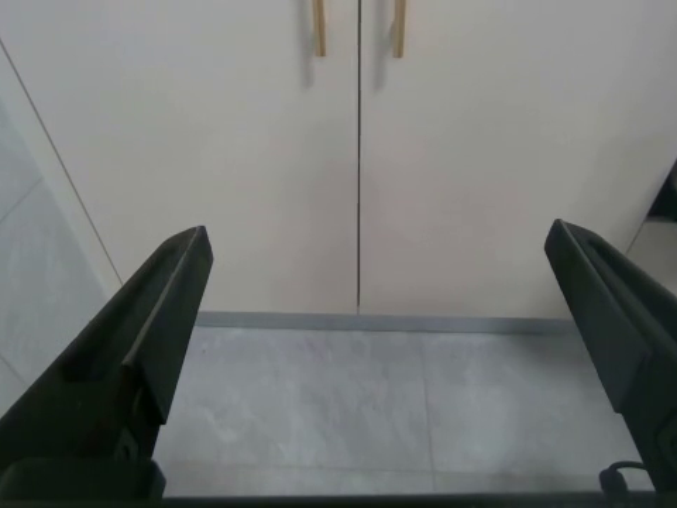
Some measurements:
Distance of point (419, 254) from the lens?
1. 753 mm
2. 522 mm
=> 1
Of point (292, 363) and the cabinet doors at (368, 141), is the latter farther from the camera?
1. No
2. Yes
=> 1
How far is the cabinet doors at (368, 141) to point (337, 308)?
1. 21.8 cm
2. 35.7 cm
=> 2
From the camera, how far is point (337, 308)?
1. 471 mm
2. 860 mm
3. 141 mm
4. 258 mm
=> 2
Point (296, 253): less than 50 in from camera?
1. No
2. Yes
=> 2
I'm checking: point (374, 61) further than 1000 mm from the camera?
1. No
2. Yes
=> 1
